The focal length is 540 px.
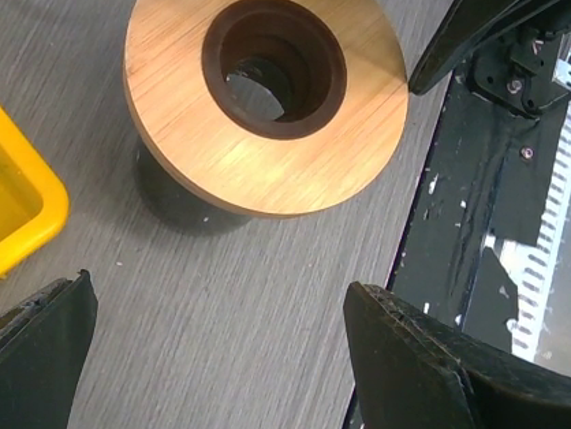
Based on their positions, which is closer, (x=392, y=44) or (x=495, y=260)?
(x=392, y=44)

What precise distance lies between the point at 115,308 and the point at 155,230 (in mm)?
53

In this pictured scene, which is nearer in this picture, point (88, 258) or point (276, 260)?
point (88, 258)

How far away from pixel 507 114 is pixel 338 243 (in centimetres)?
18.9

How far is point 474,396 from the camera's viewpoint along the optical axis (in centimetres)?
7.9

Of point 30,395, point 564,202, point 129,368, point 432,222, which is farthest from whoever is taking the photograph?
point 564,202

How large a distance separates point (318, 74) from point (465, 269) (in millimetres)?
232

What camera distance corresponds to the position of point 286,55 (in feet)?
0.774

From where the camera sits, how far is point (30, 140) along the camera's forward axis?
1.015 feet

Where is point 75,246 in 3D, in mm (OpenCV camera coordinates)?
(-125, 19, 308)

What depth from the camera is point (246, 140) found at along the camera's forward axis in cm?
20.6

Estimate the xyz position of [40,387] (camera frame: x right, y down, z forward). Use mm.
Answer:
(-51, 36, 106)

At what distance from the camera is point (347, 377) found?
0.356 metres

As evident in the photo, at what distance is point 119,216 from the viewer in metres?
0.321

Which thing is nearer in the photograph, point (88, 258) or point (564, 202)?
point (88, 258)

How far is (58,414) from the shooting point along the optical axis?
0.118 metres

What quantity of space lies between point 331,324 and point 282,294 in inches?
1.56

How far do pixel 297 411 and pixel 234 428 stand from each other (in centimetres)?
4.2

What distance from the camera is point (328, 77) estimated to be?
22.6cm

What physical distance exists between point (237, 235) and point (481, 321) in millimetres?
191

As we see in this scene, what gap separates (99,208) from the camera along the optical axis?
317 mm

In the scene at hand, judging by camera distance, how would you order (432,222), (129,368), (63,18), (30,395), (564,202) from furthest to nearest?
(564,202), (432,222), (63,18), (129,368), (30,395)

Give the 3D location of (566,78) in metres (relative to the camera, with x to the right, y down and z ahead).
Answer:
(0.237, -0.115, 0.481)
